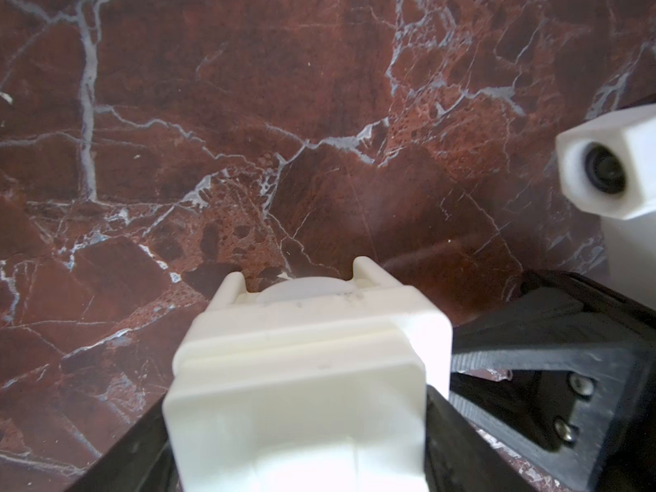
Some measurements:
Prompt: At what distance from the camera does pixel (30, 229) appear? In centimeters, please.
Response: 13 centimeters

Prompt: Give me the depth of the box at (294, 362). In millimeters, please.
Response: 79 millimeters

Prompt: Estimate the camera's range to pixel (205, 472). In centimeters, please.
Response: 7 centimeters

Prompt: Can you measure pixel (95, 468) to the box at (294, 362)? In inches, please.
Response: 2 inches

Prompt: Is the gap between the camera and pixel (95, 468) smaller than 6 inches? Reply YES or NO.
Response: YES

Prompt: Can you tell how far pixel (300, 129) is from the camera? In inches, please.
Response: 6 inches

